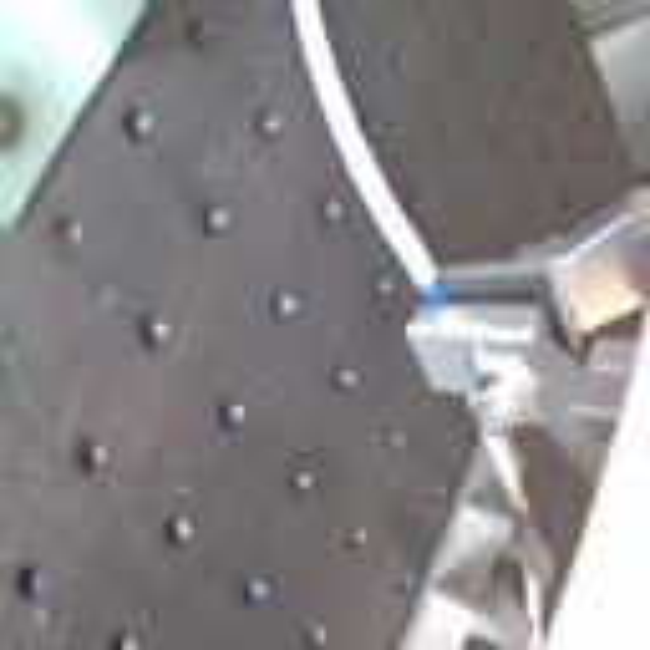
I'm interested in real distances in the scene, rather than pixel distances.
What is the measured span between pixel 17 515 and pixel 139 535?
0.027 metres

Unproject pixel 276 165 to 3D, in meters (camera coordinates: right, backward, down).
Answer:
(-0.011, -0.133, -0.030)

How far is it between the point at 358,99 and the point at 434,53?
4.1cm

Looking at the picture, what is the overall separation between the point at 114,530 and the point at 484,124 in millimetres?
161

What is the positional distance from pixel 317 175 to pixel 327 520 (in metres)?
0.070

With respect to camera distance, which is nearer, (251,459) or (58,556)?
(58,556)

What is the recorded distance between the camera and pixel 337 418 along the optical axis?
14.4 cm

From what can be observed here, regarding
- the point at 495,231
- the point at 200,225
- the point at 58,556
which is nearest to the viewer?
the point at 58,556

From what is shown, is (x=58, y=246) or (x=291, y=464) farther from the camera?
(x=291, y=464)

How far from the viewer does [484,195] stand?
187 millimetres

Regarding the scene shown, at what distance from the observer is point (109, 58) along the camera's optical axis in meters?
0.096

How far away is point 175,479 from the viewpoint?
0.116 meters

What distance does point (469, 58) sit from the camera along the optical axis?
0.184 meters

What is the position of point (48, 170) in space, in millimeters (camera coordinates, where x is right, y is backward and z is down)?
(-56, -98, -24)

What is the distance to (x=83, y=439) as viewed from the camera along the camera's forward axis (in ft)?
0.341

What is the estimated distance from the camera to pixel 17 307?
95 millimetres

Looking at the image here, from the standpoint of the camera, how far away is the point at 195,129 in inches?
4.69

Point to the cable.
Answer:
(358, 165)
